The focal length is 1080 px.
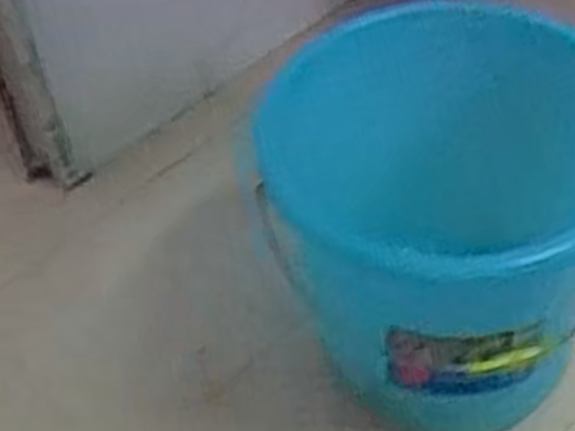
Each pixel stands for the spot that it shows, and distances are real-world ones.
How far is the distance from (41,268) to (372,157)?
61.8cm

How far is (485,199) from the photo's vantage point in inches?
37.21

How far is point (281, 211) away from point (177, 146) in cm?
45.7

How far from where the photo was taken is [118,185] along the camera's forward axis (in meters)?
1.386

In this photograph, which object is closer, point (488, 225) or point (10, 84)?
point (488, 225)

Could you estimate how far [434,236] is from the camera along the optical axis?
0.934 m

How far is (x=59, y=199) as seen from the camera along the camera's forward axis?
140.0 cm

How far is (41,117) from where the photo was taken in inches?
53.12

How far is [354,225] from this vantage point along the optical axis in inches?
36.80

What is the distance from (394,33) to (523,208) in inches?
8.01

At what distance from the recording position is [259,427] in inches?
47.49

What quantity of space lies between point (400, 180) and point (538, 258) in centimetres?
14.3

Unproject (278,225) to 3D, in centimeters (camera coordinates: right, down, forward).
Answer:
(-0.8, 0.9, 92.8)

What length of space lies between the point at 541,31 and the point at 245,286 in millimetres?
499

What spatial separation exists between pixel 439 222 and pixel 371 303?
3.89 inches

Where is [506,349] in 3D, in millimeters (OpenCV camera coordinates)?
(192, 117, 939)

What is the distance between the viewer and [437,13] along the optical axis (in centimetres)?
99.3

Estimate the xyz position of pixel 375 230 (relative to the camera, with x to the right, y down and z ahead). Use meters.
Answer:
(0.077, 0.013, 0.937)

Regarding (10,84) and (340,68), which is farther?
(10,84)

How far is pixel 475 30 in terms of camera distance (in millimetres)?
993
